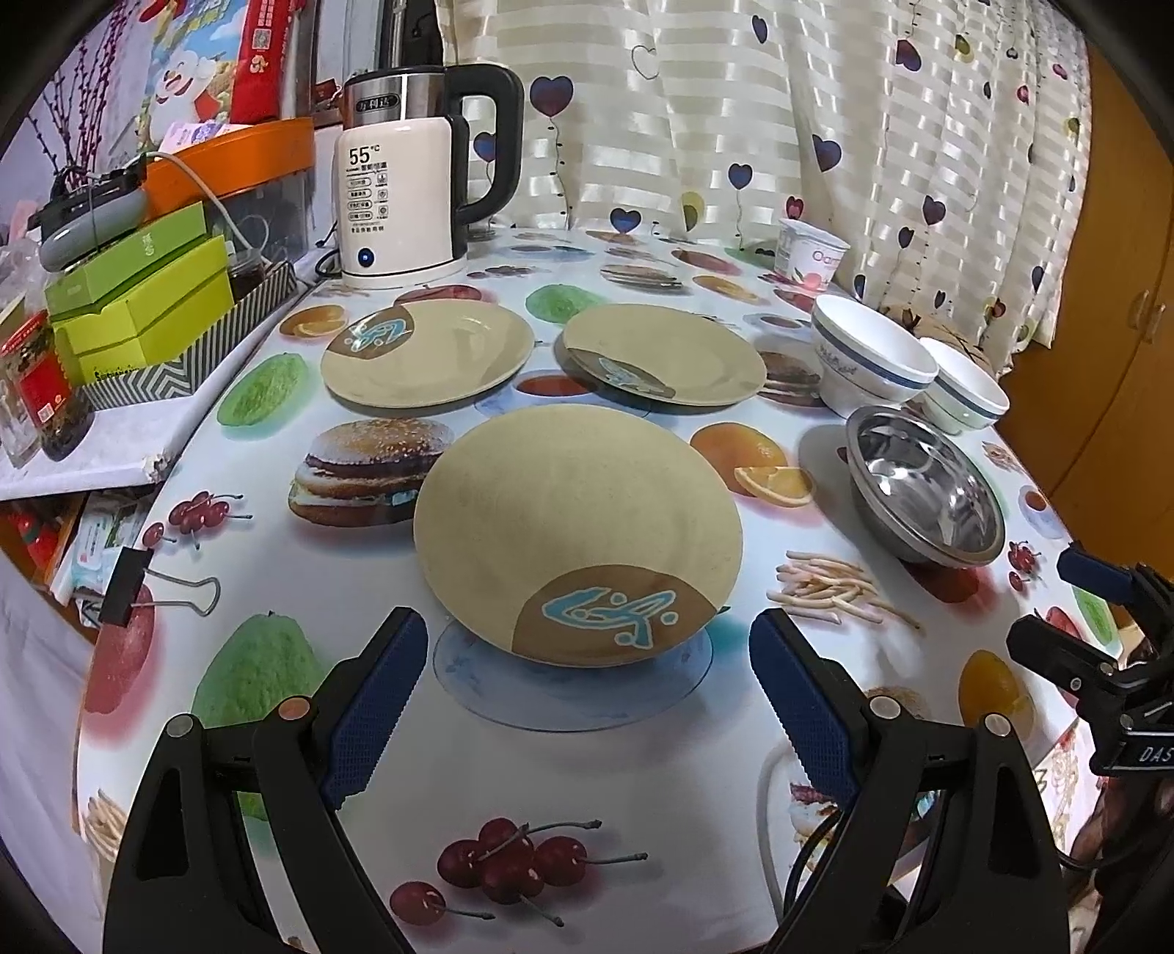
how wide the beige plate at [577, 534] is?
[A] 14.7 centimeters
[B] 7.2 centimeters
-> [A]
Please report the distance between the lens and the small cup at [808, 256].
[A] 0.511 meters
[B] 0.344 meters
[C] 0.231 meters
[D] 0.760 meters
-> [A]
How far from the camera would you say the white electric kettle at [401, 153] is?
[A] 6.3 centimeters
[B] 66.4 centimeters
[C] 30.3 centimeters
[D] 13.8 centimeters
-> [C]
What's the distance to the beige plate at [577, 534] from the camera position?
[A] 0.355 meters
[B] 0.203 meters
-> [B]
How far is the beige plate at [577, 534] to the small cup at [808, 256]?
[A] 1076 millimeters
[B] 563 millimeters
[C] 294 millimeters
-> [B]
